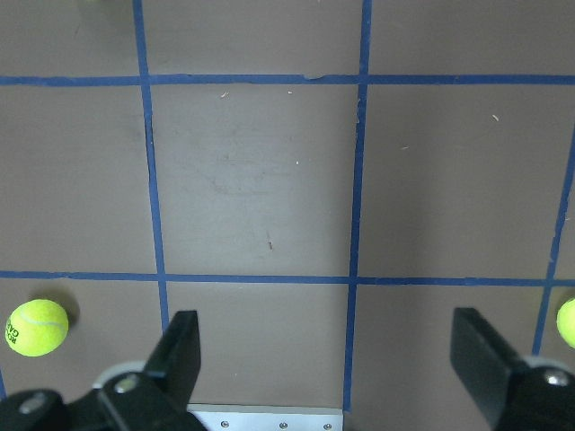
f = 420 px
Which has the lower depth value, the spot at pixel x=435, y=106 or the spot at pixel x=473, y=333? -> spot at pixel x=473, y=333
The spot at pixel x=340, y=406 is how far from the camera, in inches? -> 22.5
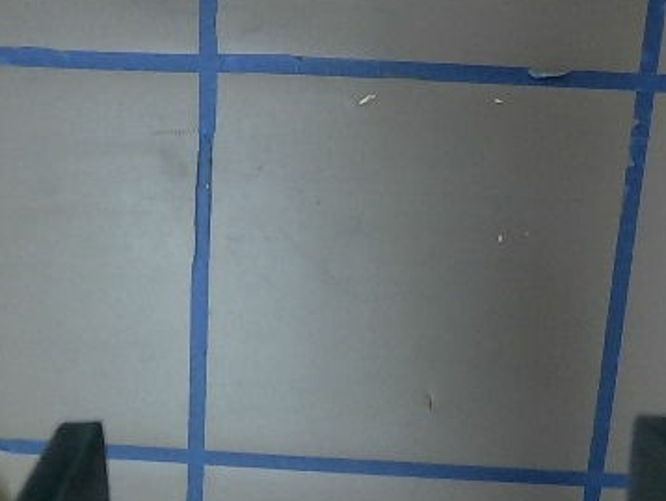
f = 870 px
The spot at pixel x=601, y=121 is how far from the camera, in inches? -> 18.9
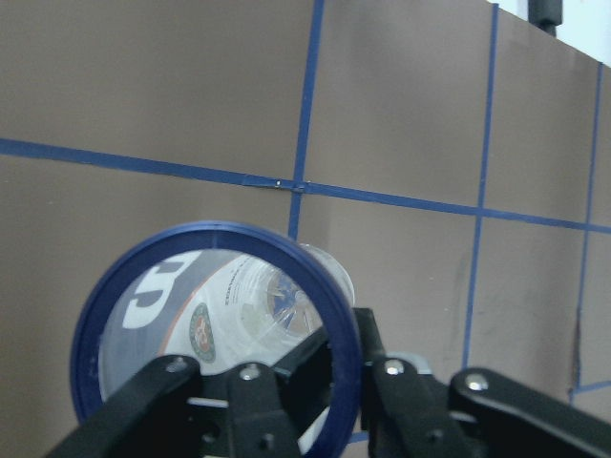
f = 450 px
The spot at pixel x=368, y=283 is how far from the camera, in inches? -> 17.0
